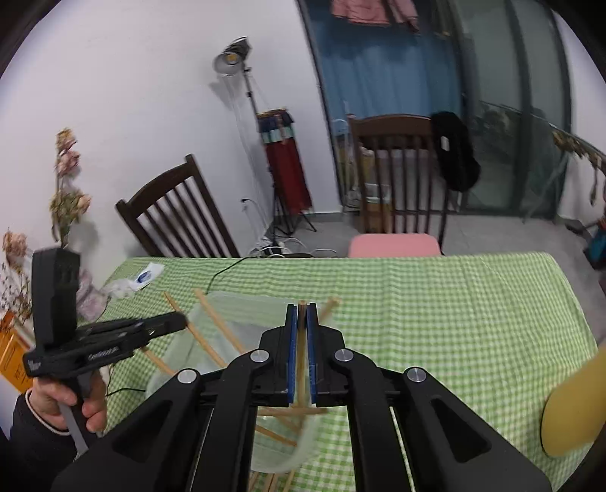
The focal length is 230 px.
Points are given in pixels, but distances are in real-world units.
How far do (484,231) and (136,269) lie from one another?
7.216 ft

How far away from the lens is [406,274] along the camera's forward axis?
0.414 meters

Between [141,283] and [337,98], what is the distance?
280.6 centimetres

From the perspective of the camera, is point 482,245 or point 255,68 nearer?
point 255,68

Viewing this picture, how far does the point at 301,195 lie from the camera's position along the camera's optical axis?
164.7cm

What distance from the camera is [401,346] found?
30.6cm

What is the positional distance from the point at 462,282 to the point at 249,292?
42.7cm

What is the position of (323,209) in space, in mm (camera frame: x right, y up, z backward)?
(188, 344, -1946)

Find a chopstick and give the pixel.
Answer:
(302, 307)

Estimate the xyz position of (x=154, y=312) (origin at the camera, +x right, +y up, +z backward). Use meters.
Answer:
(-0.357, -0.152, -0.473)

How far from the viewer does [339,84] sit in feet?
7.368

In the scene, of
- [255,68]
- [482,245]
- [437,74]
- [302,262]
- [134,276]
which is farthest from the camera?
[437,74]

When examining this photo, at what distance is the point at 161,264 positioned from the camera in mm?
631

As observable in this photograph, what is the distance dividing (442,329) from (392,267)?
0.546 ft

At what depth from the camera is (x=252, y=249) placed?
1689mm

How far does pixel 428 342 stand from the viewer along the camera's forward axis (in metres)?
0.296

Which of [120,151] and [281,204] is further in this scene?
[281,204]

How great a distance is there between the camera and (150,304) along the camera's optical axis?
0.500 m
